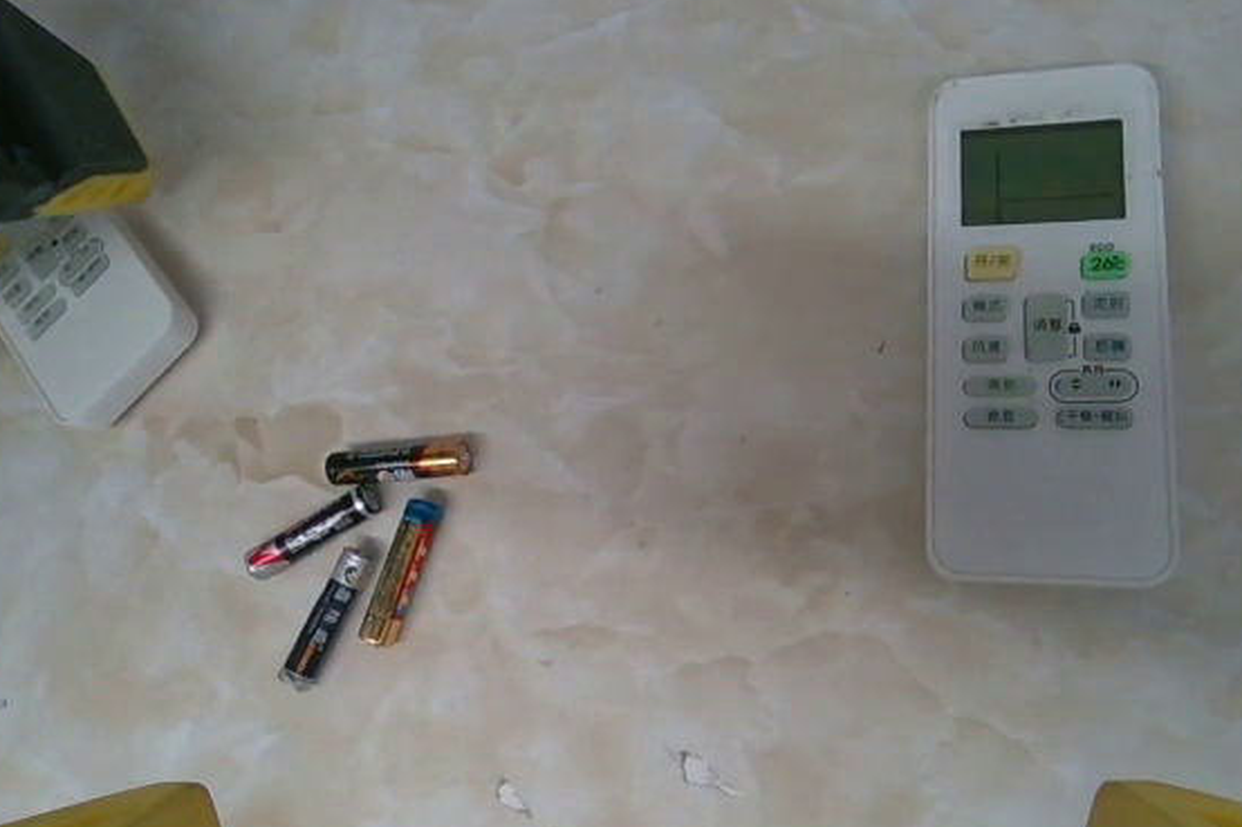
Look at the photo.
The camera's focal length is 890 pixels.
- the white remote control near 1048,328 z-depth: 20.9 centimeters
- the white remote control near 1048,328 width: 5.3 centimeters
